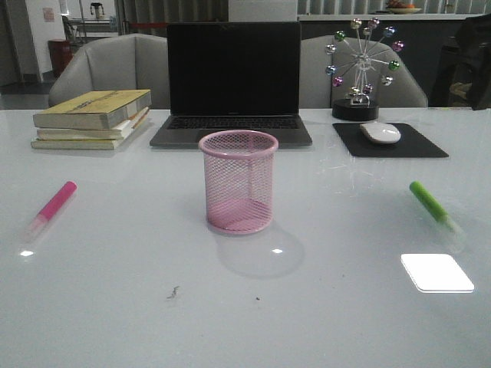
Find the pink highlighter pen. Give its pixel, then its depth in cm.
(67, 190), 51.2 cm
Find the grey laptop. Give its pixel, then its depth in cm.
(222, 77), 86.6 cm
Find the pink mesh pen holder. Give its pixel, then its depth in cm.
(239, 163), 39.4 cm
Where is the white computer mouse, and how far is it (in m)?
(378, 132), 0.702 m
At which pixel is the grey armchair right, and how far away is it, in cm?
(335, 67), 113.9 cm
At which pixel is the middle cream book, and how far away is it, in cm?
(119, 132), 69.7 cm
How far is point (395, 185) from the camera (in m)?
0.555
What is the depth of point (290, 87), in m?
0.869
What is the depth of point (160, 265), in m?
0.384
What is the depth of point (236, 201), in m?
0.411
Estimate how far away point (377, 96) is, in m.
1.083
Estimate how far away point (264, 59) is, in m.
0.857
